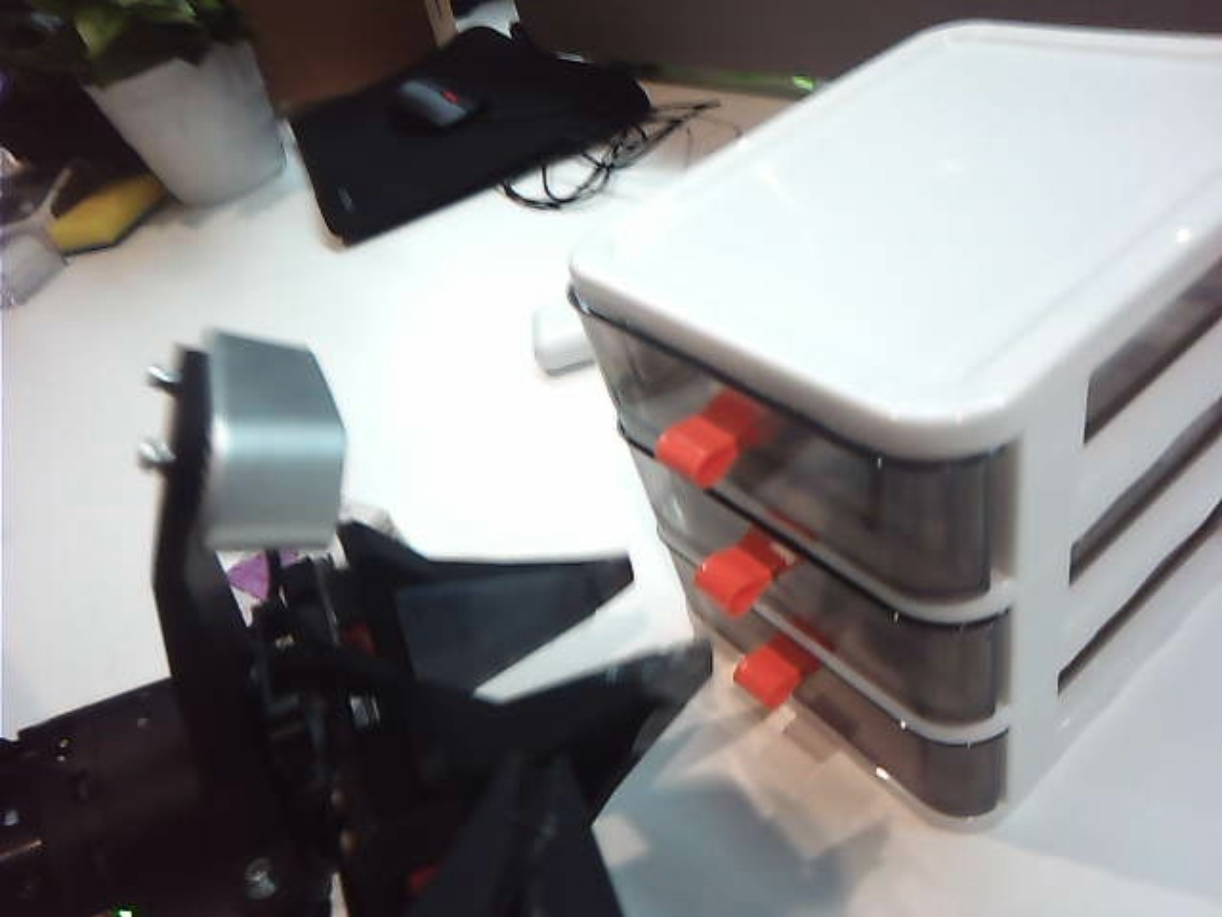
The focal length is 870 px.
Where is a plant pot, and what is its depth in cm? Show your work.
Location: (197, 123)
Endpoints: (167, 61), (212, 201)
Apparent span = sqrt((212 - 167)**2 + (201 - 61)**2) = 147 px
Actual span ~ 14.1 cm
Distance = focal length * actual span / apparent span = 870 * 14.1 / 147 = 83.4 cm
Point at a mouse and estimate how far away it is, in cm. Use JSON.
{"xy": [422, 100], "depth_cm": 80.3}
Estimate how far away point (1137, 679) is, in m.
0.276
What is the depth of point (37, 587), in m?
0.470
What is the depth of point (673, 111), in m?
0.739
